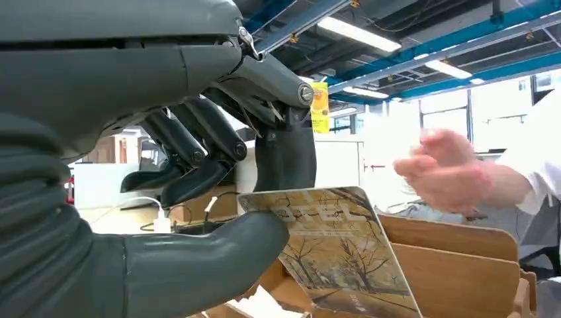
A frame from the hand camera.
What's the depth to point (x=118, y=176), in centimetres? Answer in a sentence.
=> The camera is separated from point (x=118, y=176) by 149 cm.
